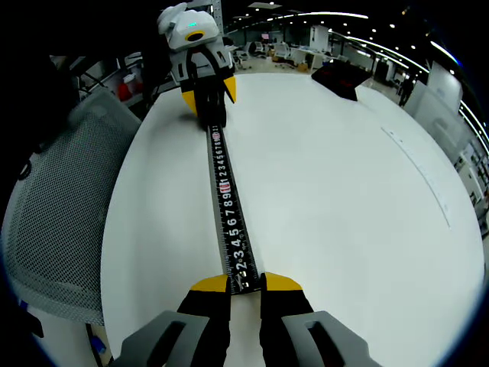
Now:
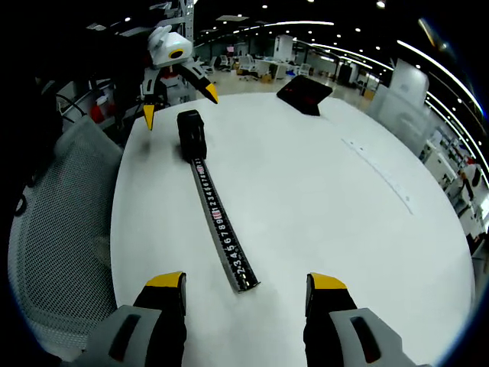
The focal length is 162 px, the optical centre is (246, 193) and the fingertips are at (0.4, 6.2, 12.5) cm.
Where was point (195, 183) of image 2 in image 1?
[207, 151]
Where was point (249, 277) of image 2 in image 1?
[250, 277]
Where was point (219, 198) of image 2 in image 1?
[231, 168]
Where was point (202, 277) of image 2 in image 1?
[195, 264]
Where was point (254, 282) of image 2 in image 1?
[254, 284]
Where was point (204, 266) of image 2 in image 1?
[199, 250]
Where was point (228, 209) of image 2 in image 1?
[241, 184]
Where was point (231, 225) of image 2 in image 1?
[239, 202]
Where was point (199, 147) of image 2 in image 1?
[217, 111]
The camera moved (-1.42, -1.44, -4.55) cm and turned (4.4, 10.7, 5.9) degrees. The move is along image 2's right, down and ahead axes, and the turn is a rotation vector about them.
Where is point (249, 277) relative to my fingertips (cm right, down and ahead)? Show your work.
Match in image 1: (250, 277)
Lens distortion: small
With the camera's turn undone = (250, 277) rotated by (-4.4, -10.7, -5.9) degrees = (229, 295)
Shift in x = 229 - 249 = -20 px
Pixels from centre = 229 - 246 = -17 px
Depth = (focal length * move right - pixels from centre * move ahead) / shift = (162 * (-1.42) - (-17) * (-4.55)) / (-20) = (-230.04 - 77.35) / (-20) = -307.39 / (-20) = 15.4 cm
Right of the camera ~ 0.3 cm
Down from the camera ~ 8.8 cm
Offset = (right, down, depth) - fingertips = (0.3, 8.8, 15.4) - (0.4, 6.2, 12.5) = (-0.1, 2.6, 2.9) cm
If I closed now, would that point be between the fingertips? no
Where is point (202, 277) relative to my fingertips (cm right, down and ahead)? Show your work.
Match in image 1: (195, 264)
Lens distortion: large, but it mostly cancels out here
With the camera's turn undone = (195, 264) rotated by (-4.4, -10.7, -5.9) degrees = (166, 293)
Shift in x = 166 - 202 = -36 px
Pixels from centre = 166 - 246 = -80 px
Depth = (focal length * move right - pixels from centre * move ahead) / shift = (162 * (-1.42) - (-80) * (-4.55)) / (-36) = (-230.04 - 364) / (-36) = -594.04 / (-36) = 16.5 cm
Right of the camera ~ -5.1 cm
Down from the camera ~ 9.7 cm
Offset = (right, down, depth) - fingertips = (-5.1, 9.7, 16.5) - (0.4, 6.2, 12.5) = (-5.5, 3.5, 4.0) cm
If I closed now, would that point be between the fingertips? no
